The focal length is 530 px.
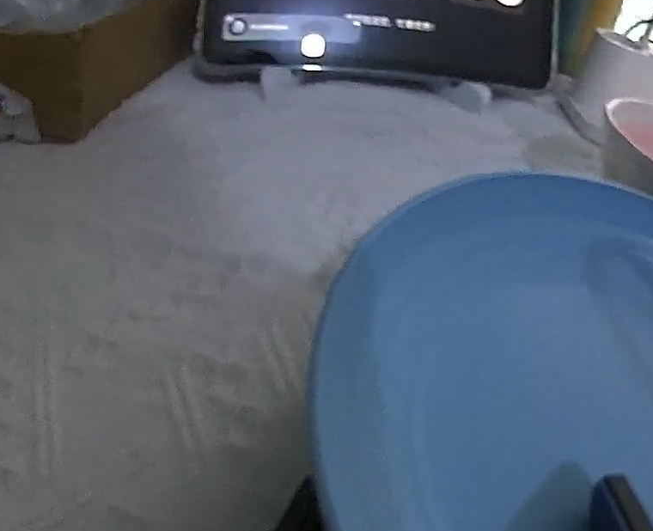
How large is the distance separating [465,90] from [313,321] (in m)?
0.23

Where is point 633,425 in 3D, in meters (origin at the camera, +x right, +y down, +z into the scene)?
(0.089, 0.046, 0.130)

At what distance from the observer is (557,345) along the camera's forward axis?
0.15m

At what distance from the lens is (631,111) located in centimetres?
23.9

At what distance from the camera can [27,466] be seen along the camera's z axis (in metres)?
0.13

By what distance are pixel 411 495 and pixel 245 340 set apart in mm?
80

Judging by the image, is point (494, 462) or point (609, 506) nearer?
point (609, 506)

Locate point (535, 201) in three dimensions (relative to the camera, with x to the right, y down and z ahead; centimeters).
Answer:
(7.1, -2.4, 17.3)

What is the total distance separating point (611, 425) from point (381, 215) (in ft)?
0.42

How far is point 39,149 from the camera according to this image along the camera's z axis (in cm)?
26.7

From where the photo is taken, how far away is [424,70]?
0.33m

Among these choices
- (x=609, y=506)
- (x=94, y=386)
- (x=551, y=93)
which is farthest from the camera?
(x=551, y=93)

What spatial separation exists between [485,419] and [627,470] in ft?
0.15

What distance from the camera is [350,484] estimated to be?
92 mm

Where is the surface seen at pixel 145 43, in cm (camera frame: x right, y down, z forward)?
(-11.9, -13.9, 29.6)

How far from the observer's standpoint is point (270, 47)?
0.32m

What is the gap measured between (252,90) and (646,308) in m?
0.26

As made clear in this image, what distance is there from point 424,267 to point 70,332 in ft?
0.39

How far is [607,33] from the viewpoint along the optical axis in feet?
1.11

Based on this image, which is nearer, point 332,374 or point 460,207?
point 332,374

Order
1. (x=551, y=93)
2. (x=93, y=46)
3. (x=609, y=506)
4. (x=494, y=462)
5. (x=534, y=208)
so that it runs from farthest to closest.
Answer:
(x=551, y=93) → (x=93, y=46) → (x=534, y=208) → (x=494, y=462) → (x=609, y=506)

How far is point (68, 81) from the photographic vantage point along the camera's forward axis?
0.25 m

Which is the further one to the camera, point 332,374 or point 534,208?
point 534,208
